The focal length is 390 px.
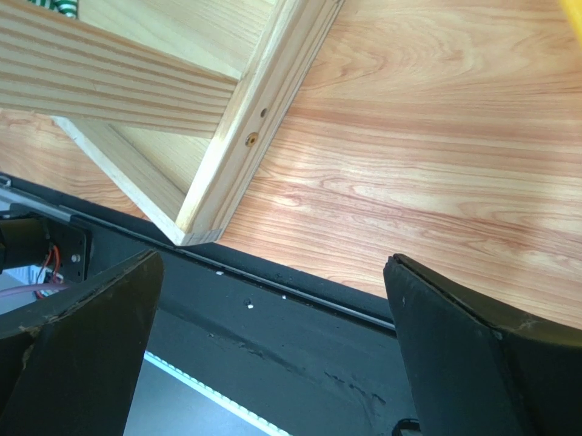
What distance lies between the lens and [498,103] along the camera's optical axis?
24.5 centimetres

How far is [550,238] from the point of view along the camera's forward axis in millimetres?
237

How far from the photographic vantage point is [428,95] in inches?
10.45

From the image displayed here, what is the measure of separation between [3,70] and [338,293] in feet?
0.83

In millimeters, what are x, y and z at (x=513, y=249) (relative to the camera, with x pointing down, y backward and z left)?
(19, -247, -138)

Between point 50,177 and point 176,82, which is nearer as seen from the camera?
point 176,82

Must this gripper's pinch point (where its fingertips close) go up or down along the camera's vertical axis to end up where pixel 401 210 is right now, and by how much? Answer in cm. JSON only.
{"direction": "up", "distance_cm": 2.2}

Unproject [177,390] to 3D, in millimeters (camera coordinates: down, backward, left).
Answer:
(182, -407, 120)

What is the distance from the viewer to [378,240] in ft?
0.95

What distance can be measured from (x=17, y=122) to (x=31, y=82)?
0.48 metres

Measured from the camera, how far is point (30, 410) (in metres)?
0.07

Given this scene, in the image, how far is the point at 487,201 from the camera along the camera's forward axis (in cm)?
25.2

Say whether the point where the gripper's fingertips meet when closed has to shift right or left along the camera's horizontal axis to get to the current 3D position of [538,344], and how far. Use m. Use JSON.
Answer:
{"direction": "right", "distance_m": 0.048}

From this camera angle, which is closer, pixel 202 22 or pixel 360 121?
pixel 360 121

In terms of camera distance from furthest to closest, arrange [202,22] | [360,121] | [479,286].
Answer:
[202,22]
[360,121]
[479,286]

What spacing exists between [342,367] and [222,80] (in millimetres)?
234

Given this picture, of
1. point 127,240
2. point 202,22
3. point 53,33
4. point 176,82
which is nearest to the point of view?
point 53,33

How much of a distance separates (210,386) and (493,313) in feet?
1.14

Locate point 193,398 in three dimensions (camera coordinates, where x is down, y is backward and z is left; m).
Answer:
(0.186, -0.396, 0.100)

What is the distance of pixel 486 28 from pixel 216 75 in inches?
6.84

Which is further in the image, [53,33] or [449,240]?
[449,240]

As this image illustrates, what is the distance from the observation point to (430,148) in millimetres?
268

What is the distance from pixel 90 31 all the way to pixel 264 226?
0.20 metres

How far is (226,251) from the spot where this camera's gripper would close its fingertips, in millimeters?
224

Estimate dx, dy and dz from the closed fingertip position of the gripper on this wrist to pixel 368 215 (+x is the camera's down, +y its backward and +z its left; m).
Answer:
(-0.019, -0.144, -0.065)

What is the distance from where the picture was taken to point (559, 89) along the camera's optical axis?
0.23 m

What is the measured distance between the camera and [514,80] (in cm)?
24.0
